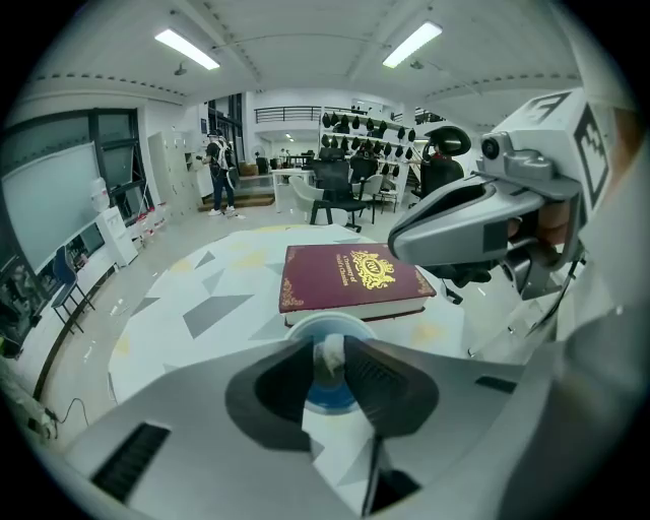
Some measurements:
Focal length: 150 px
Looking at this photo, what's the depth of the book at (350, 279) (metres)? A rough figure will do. 0.21
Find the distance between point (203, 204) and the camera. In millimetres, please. 3010
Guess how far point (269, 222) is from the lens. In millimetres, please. 2349
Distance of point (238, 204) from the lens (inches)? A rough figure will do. 119
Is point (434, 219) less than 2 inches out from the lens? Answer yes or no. no
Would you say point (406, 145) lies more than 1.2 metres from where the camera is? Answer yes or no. yes
